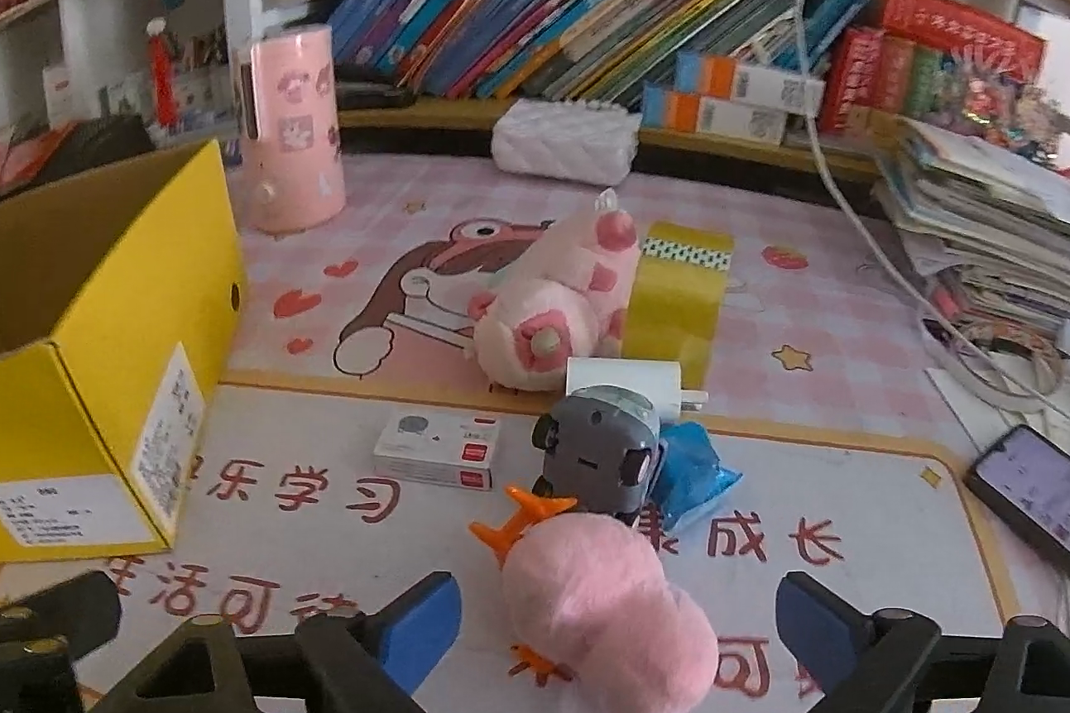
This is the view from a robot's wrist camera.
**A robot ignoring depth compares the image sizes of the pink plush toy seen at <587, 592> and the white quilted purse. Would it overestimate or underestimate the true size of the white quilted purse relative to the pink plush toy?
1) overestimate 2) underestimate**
2)

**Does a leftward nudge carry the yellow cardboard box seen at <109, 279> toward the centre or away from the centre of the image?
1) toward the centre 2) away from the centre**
2)

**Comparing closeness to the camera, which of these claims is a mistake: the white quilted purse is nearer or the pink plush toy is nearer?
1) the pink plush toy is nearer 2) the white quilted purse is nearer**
2)

